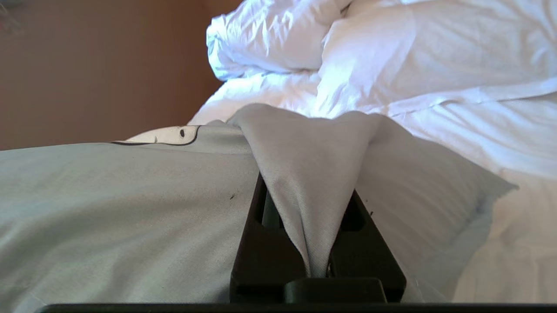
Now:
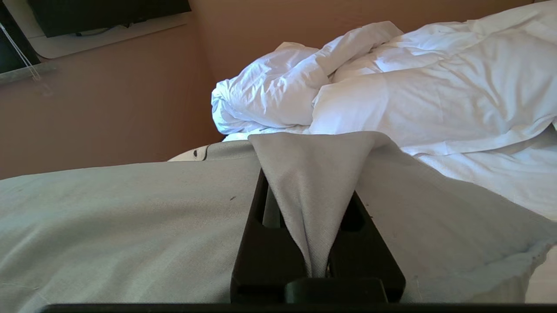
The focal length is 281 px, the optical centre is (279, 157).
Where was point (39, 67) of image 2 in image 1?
out of view
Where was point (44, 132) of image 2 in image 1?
[22, 78]
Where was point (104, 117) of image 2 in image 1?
[90, 62]
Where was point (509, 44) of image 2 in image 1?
out of view
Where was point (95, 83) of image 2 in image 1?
[75, 21]
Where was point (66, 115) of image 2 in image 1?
[46, 59]
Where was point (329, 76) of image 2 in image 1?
[342, 10]
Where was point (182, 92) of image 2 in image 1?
[176, 34]
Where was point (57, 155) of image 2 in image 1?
[42, 104]
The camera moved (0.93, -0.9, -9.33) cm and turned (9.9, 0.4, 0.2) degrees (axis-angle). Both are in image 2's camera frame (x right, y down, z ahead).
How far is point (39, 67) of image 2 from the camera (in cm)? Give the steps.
Match in image 1: out of view, so can't triangulate
Depth by eye ≈ 131.1 cm
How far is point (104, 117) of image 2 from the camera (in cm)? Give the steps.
Match in image 1: (90, 62)
Lens distortion: small
With the camera's turn undone = (90, 62) rotated by (-9.9, -0.4, -0.2) degrees = (95, 114)
Disparity in x = 95 - 104 = -9 px, too small to triangulate
Depth by eye ≈ 161.7 cm
